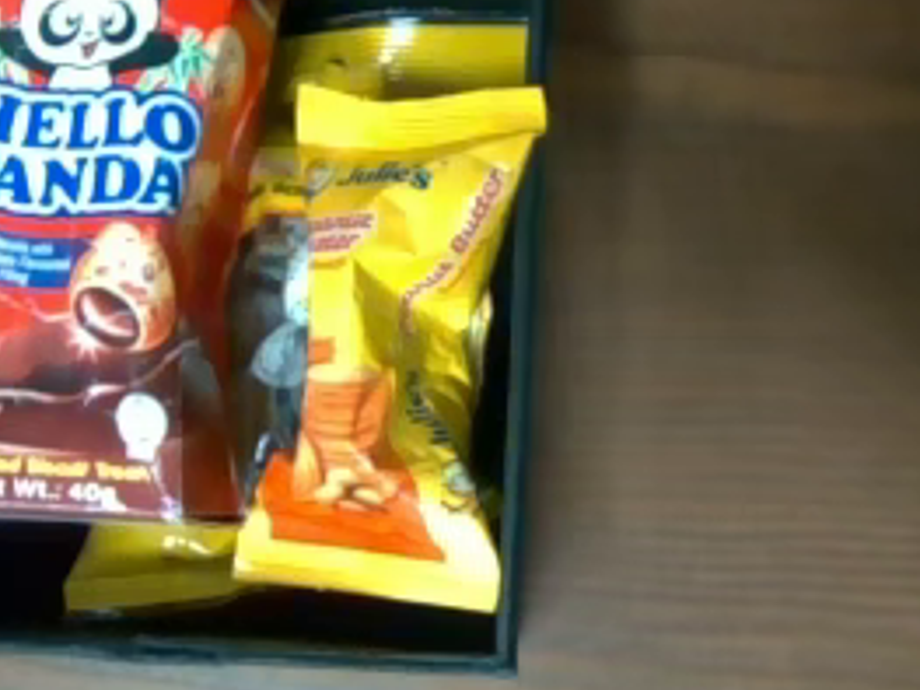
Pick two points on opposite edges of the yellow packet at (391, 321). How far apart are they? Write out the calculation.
True size ~ 10.6 cm
Edges: (365, 593), (413, 101)
Size in pixels = sqrt((413 - 365)**2 + (593 - 101)**2) = 494 px
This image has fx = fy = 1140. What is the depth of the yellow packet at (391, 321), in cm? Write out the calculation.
Depth = focal length * true size / size in pixels = 1140 * 10.6 / 494 = 24.5 cm
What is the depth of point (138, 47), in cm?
23.2
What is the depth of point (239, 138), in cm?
25.6
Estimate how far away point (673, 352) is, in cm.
32.7
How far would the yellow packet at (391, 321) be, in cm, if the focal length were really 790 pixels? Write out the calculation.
Depth = focal length * true size / size in pixels = 790 * 10.6 / 494 = 17.0 cm
